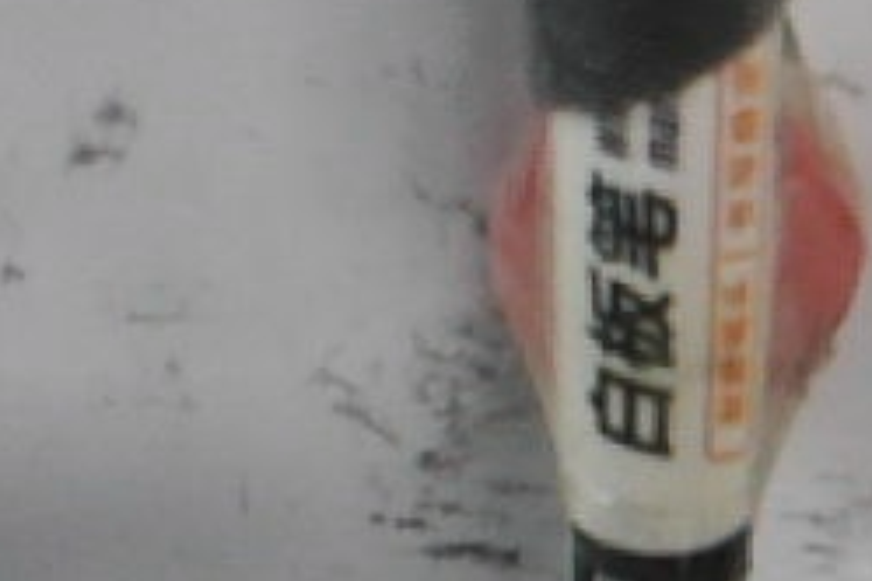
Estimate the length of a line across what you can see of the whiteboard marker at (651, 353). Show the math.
True span ~ 2.4 cm
Endpoints: (523, 353), (828, 353)
Apparent span = 828 - 523 = 305 px
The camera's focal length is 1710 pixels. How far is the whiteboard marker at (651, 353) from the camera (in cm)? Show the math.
Distance from the camera = focal length * true span / apparent span = 1710 * 2.4 / 305 = 13.5 cm
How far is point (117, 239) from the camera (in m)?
0.14
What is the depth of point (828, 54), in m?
0.14
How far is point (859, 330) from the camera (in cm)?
14.9
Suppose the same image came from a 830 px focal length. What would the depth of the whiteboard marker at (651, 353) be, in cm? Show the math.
Distance from the camera = focal length * true span / apparent span = 830 * 2.4 / 305 = 6.5 cm
